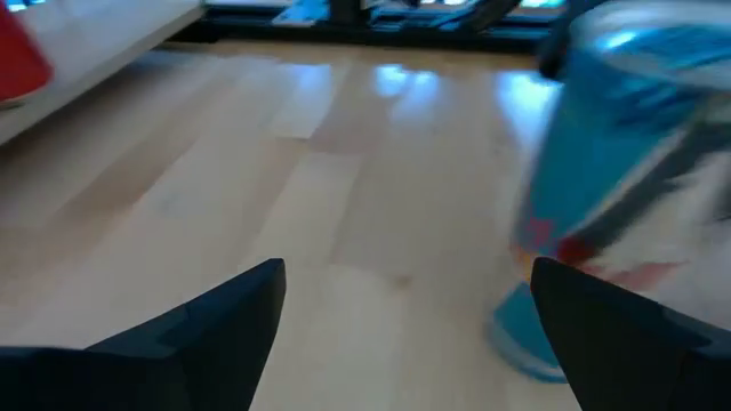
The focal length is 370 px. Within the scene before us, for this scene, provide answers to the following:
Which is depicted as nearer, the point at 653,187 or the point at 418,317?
the point at 653,187

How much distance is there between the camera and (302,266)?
20.5 centimetres

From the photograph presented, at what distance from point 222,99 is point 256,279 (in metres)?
0.30

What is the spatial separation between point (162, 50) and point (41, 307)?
0.34m

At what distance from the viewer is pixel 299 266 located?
205 mm

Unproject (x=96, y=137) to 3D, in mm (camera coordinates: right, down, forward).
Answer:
(-225, -60, 303)

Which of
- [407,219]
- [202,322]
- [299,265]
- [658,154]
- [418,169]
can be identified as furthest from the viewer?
[418,169]

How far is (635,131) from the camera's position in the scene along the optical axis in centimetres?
10.0

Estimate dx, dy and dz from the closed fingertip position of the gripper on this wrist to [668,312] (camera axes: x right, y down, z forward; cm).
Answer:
(4.8, 0.1, -3.9)

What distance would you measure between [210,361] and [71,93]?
0.32 m

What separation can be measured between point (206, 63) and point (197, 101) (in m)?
0.09

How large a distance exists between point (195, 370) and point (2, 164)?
0.34 meters

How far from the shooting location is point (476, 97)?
33.2cm

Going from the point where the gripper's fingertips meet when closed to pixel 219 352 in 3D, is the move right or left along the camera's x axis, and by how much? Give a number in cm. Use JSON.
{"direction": "left", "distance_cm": 3.9}

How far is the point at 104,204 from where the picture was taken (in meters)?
0.24

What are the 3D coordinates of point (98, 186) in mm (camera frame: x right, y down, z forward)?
(-191, -16, 259)

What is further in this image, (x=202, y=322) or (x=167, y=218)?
(x=167, y=218)

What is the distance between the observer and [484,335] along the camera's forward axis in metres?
0.17

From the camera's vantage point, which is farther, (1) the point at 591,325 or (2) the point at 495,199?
(2) the point at 495,199

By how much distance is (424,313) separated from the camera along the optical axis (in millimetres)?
182

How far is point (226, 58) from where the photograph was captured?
1.334 ft

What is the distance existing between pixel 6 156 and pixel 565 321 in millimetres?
393

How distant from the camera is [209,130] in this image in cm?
30.5

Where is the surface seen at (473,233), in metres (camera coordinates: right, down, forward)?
(0.062, 0.014, 0.219)

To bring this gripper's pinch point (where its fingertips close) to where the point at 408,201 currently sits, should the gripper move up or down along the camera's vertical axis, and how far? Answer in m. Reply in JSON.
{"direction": "up", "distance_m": 0.024}

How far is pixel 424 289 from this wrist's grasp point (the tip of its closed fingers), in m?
0.09

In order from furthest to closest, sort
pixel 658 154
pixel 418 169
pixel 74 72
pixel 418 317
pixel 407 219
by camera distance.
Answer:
pixel 74 72, pixel 418 169, pixel 407 219, pixel 418 317, pixel 658 154
